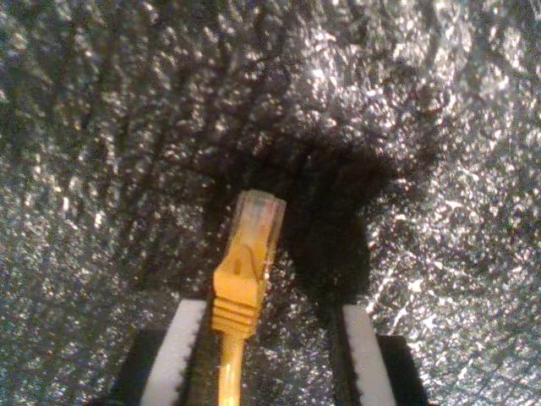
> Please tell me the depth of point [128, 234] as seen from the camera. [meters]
About 0.139 metres.
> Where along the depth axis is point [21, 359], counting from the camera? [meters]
About 0.155 metres.
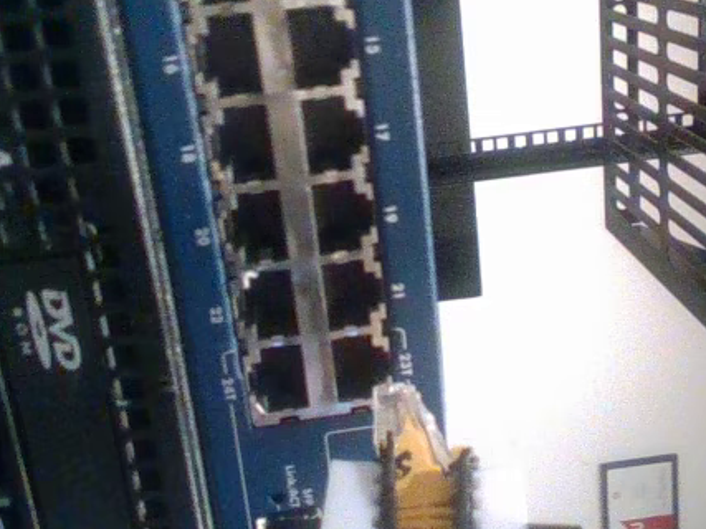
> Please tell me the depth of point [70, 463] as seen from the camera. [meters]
About 0.171 metres.
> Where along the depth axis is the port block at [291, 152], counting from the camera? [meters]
About 0.168 metres.
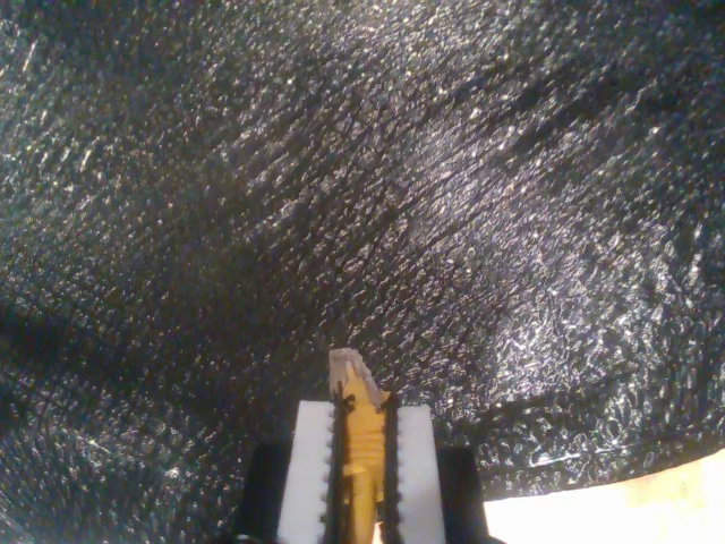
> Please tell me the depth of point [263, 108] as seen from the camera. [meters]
About 0.300 metres.
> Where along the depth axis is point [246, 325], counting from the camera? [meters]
About 0.314 metres.
